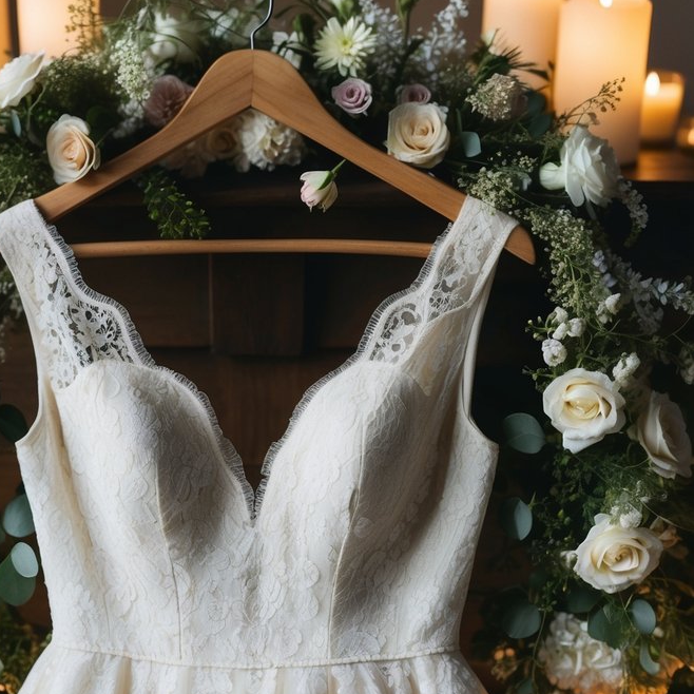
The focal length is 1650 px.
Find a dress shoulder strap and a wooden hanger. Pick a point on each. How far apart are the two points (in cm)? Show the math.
Dress shoulder strap: pixel (59, 299), depth ≈ 133.8 cm
Wooden hanger: pixel (280, 104), depth ≈ 129.7 cm
Gap in the image plane ≈ 23.3 cm
Depth gap = 133.8 − 129.7 = 4.1 cm
Straight-line distance = √(gap in the image plane² + depth gap²) = √(23.3² + 4.1²) = 23.7 cm
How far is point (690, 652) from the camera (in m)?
1.455
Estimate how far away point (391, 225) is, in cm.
145.8
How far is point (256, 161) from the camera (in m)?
1.369
